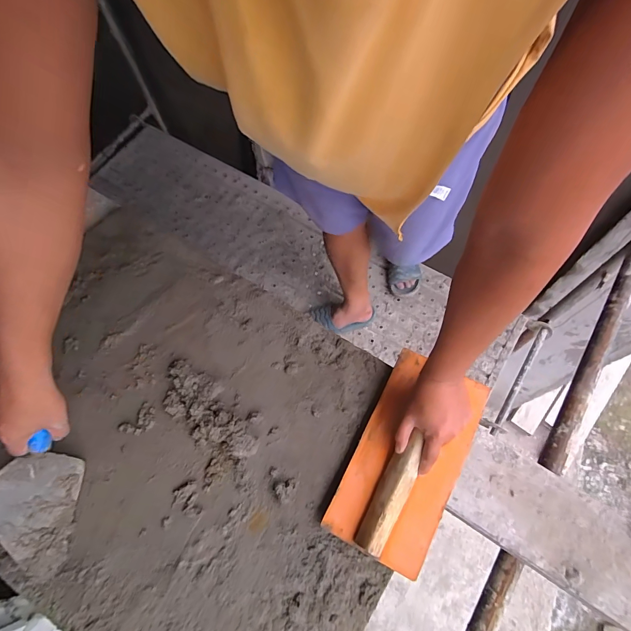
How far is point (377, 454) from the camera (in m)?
0.547
